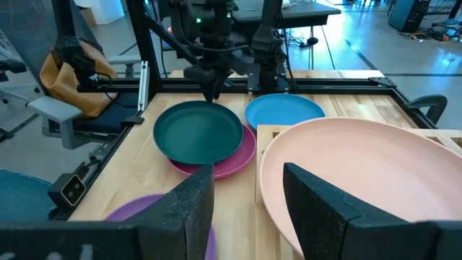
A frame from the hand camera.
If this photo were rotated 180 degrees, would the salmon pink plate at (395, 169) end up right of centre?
no

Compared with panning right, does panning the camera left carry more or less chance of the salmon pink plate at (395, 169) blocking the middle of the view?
less

